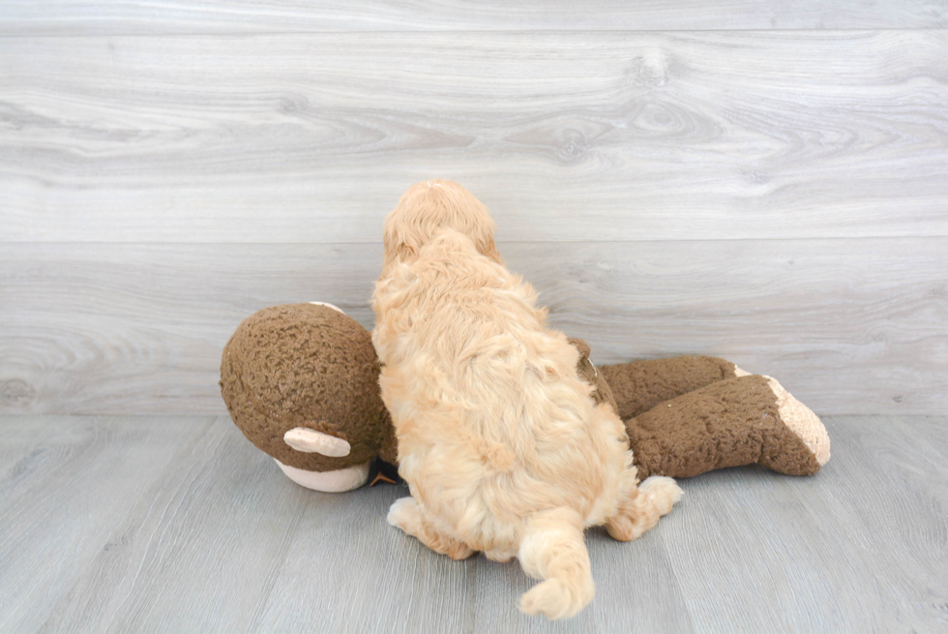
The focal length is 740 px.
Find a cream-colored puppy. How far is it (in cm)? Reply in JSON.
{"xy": [496, 409], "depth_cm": 59.0}
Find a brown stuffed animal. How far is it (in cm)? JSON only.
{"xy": [351, 425], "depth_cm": 69.8}
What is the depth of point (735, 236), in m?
0.811
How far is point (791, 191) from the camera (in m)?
0.797
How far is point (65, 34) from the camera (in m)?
0.786
